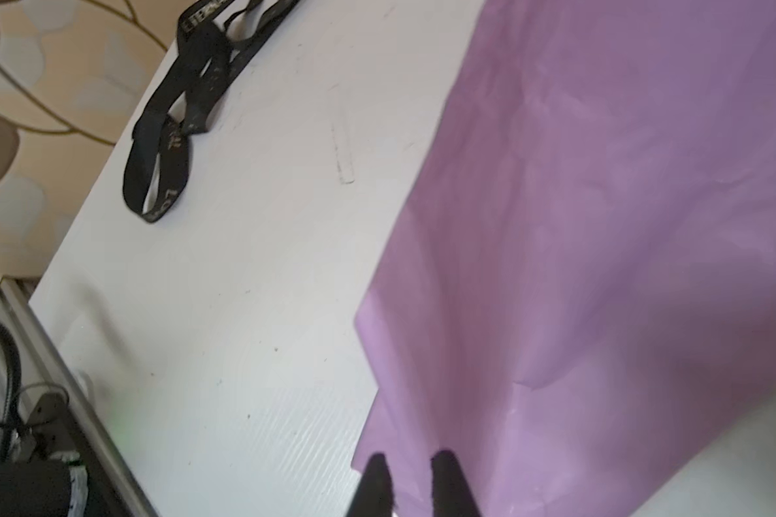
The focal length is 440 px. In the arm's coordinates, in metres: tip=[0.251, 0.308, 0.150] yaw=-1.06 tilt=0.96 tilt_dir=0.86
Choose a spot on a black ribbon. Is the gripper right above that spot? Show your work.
Black ribbon: pixel (211, 61)
Spot straight below the gripper: (536, 449)
Error right in the picture: about -0.274 m
Error up in the picture: about 0.323 m
Picture right, in the arm's axes = (cos(yaw), sin(yaw)) = (cos(-1.06), sin(-1.06)) = (0.489, -0.872)
Picture up, in the arm's axes = (-sin(yaw), cos(yaw)) = (0.872, 0.489)
Move = error right * picture right + error up * picture up = -0.274 * (0.489, -0.872) + 0.323 * (0.872, 0.489) = (0.148, 0.397) m
Target = tip + move = (0.251, 0.308) + (0.148, 0.397) = (0.399, 0.705) m
Length of the move = sqrt(0.148^2 + 0.397^2) = 0.424 m
Lined up (within 0.02 m)? 0.424 >= 0.02, so no
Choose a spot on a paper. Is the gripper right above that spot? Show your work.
Paper: pixel (616, 158)
Spot straight below the gripper: (536, 449)
Error right in the picture: about 0.059 m
Error up in the picture: about 0.124 m
Picture right, in the arm's axes = (cos(yaw), sin(yaw)) = (cos(-1.06), sin(-1.06)) = (0.489, -0.872)
Picture up, in the arm's axes = (-sin(yaw), cos(yaw)) = (0.872, 0.489)
Move = error right * picture right + error up * picture up = 0.059 * (0.489, -0.872) + 0.124 * (0.872, 0.489) = (0.137, 0.009) m
Target = tip + move = (0.251, 0.308) + (0.137, 0.009) = (0.388, 0.317) m
Length of the move = sqrt(0.137^2 + 0.009^2) = 0.137 m
Lined up (within 0.02 m)? 0.137 >= 0.02, so no
